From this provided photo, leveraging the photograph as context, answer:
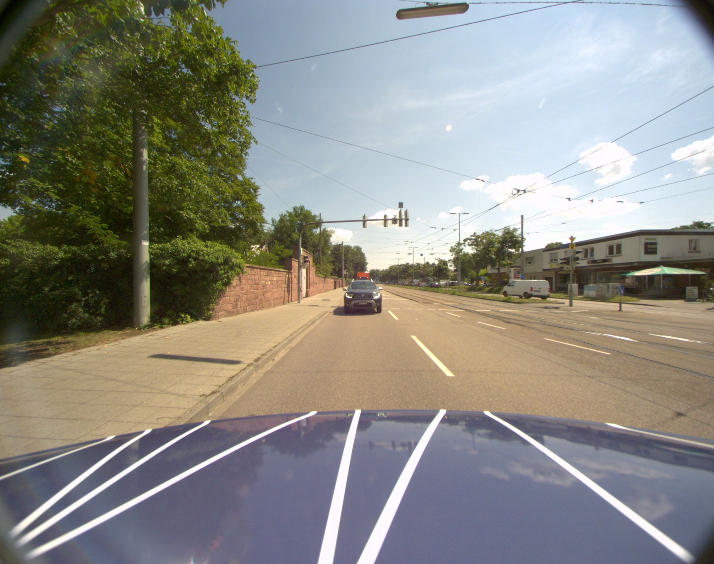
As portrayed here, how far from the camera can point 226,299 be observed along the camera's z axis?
8.87 meters

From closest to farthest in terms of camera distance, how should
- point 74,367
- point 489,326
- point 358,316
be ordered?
point 74,367 → point 489,326 → point 358,316

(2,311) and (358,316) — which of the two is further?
(358,316)

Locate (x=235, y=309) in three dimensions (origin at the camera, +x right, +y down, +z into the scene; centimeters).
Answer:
(-468, 93, 953)

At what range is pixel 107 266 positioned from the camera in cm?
725

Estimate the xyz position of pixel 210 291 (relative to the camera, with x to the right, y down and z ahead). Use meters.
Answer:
(-4.55, 0.21, 7.68)

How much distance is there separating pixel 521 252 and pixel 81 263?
49.8 m

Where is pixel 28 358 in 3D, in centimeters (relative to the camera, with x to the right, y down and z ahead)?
(-609, 137, 463)

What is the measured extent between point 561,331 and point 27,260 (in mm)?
17382

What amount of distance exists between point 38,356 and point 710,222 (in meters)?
67.2

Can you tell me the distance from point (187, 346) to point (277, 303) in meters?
8.35

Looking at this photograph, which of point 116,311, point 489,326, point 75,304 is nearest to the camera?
point 75,304

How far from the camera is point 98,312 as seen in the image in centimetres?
683

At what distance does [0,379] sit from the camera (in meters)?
3.69

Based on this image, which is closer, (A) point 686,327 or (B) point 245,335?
(B) point 245,335

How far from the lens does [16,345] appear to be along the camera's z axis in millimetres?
5559

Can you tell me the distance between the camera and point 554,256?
3777 centimetres

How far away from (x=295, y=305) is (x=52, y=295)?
10354 mm

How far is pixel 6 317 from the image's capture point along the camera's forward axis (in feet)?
20.6

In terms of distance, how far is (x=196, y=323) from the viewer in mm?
7685

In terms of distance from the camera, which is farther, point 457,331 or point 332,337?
point 457,331

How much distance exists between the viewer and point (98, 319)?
691 centimetres

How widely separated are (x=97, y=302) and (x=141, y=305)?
1427 millimetres
